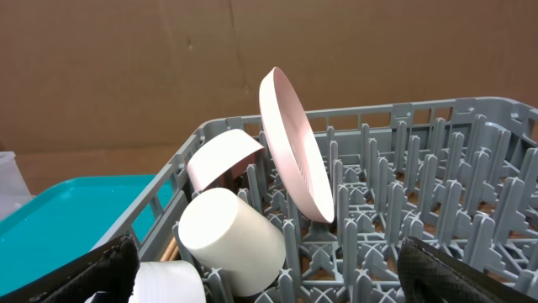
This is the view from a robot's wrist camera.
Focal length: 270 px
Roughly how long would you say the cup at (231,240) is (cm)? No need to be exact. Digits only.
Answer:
10
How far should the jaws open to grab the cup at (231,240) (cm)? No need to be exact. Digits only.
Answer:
6
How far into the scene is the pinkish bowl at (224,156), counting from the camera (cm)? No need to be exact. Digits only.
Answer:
35
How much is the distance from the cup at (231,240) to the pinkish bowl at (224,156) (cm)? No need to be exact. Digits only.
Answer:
15
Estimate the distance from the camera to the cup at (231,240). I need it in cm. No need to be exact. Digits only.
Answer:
21
